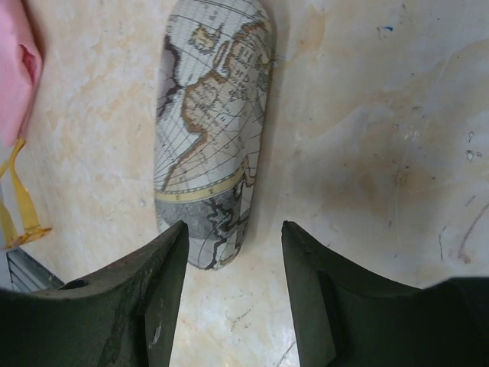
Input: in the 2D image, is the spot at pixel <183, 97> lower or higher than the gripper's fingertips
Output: Higher
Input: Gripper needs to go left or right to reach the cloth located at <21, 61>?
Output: Left
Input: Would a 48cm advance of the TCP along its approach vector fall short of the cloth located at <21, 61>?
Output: No
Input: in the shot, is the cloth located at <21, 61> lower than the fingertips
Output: No
